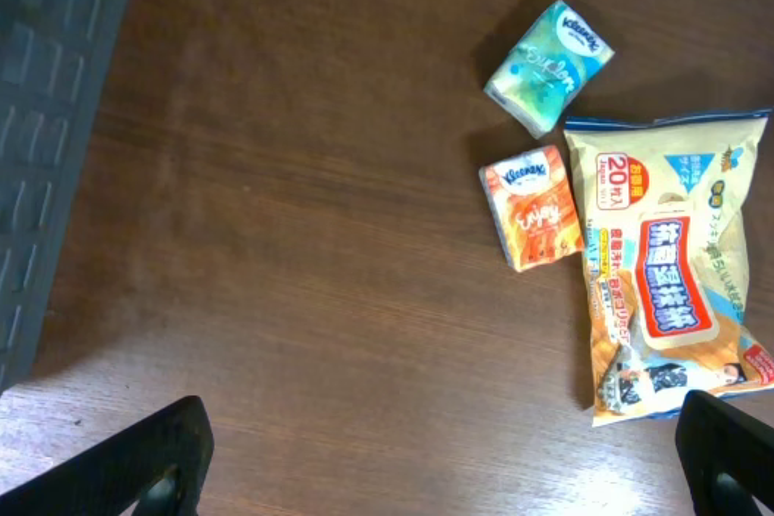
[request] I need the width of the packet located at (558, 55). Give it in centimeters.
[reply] 4.8 centimeters
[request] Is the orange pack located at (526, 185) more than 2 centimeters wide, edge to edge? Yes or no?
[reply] yes
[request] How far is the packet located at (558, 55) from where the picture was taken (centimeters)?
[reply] 30.7 centimeters
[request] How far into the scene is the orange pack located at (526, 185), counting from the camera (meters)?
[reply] 0.311 meters
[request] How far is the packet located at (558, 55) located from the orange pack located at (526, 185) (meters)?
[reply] 0.087 meters
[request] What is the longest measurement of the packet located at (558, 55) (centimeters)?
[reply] 7.3 centimeters
